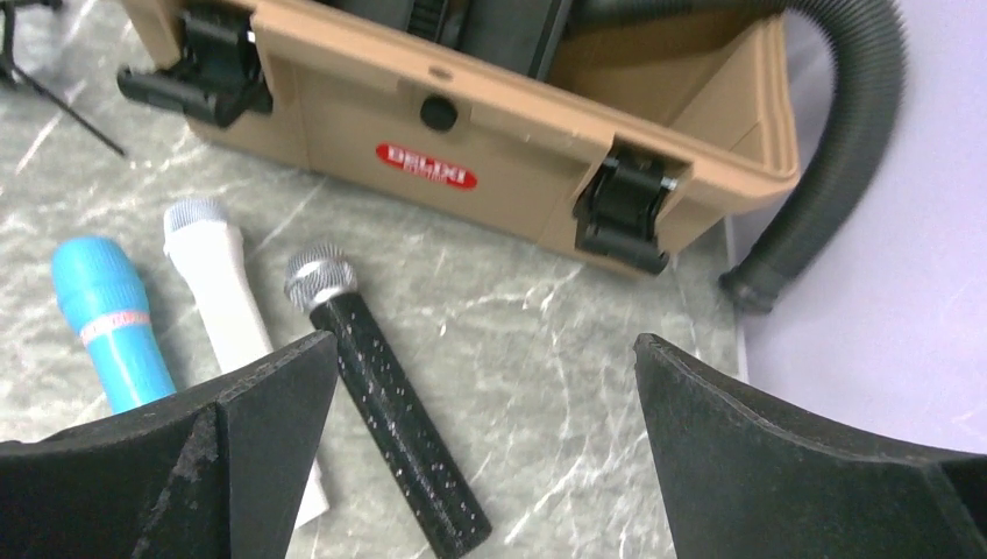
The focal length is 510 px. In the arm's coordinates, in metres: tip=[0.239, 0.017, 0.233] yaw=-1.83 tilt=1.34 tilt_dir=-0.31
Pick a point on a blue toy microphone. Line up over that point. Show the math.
Blue toy microphone: at (100, 294)
Where the gripper would land: (429, 443)
Error right in the picture ≈ -0.210 m
Error up in the picture ≈ 0.079 m
Picture right, in the arm's axes = (cos(yaw), sin(yaw)) = (cos(-1.83), sin(-1.83)) = (-0.256, -0.967)
Picture up, in the arm's axes = (-sin(yaw), cos(yaw)) = (0.967, -0.256)
Move = error right · picture right + error up · picture up = -0.210 · (-0.256, -0.967) + 0.079 · (0.967, -0.256) = (0.130, 0.183) m
Target = tip + move = (0.239, 0.017) + (0.130, 0.183) = (0.369, 0.200) m
Length of the move = √(0.130² + 0.183²) = 0.224 m
Lined up already (within 0.02 m)? 0.224 ≥ 0.02, so no
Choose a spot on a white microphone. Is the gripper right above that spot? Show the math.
White microphone: at (204, 239)
Where the gripper would land: (429, 443)
Error right in the picture ≈ -0.161 m
Error up in the picture ≈ 0.124 m
Picture right, in the arm's axes = (cos(yaw), sin(yaw)) = (cos(-1.83), sin(-1.83)) = (-0.256, -0.967)
Picture up, in the arm's axes = (-sin(yaw), cos(yaw)) = (0.967, -0.256)
Move = error right · picture right + error up · picture up = -0.161 · (-0.256, -0.967) + 0.124 · (0.967, -0.256) = (0.161, 0.124) m
Target = tip + move = (0.239, 0.017) + (0.161, 0.124) = (0.400, 0.141) m
Length of the move = √(0.161² + 0.124²) = 0.203 m
Lined up (within 0.02 m)? 0.203 ≥ 0.02, so no
